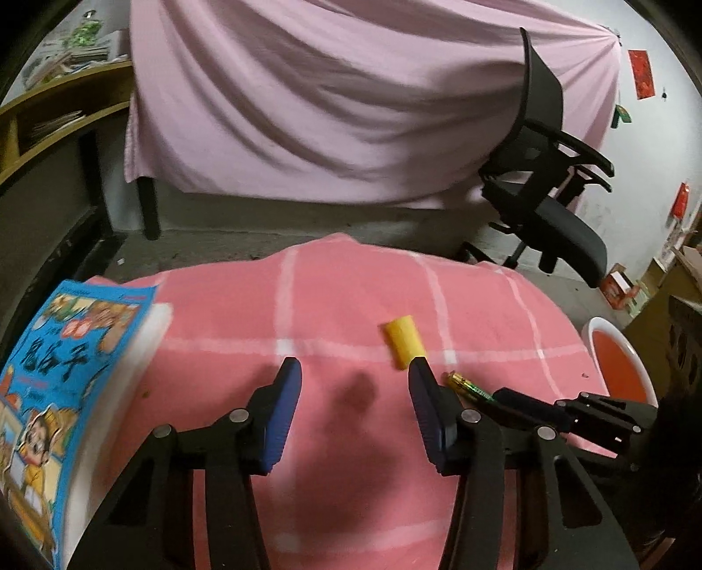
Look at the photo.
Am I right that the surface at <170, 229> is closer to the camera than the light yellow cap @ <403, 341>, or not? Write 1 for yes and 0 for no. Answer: 0
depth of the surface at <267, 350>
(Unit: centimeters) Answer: 13.8 cm
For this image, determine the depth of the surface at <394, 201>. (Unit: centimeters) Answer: 90.6 cm
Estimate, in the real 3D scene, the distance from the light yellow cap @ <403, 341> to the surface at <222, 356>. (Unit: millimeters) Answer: 102 mm
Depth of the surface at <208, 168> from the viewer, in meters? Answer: 0.660 m
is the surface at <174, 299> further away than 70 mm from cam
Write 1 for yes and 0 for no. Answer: 1
